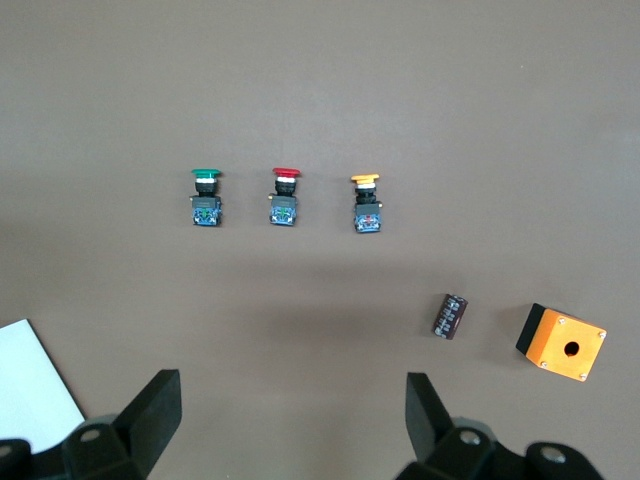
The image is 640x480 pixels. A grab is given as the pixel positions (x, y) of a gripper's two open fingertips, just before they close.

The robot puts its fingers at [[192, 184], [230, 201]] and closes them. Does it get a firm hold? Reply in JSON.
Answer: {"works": true}

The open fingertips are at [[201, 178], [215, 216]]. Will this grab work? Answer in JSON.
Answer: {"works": false, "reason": "too_narrow"}

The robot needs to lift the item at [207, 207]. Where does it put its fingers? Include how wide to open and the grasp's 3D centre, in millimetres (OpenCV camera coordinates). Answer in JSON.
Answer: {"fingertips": [[181, 198], [236, 197]], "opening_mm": 79, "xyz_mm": [-164, -63, 556]}

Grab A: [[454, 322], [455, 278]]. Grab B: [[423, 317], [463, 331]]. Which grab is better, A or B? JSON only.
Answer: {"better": "B", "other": "finger_hits_object"}

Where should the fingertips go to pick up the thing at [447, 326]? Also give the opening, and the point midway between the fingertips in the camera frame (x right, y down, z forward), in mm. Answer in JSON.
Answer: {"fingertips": [[432, 334], [458, 290]], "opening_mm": 77, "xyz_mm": [182, 106, 576]}

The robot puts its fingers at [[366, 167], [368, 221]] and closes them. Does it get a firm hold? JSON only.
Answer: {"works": false, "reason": "finger_hits_object"}

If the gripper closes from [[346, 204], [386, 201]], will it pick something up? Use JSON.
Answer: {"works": true}

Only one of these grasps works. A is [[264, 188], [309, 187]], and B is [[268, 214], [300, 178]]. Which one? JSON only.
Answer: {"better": "A", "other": "finger_hits_object"}

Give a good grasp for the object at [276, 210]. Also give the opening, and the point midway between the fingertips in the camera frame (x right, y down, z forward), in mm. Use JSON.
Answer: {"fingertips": [[264, 194], [304, 198]], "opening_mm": 58, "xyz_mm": [-55, -64, 555]}

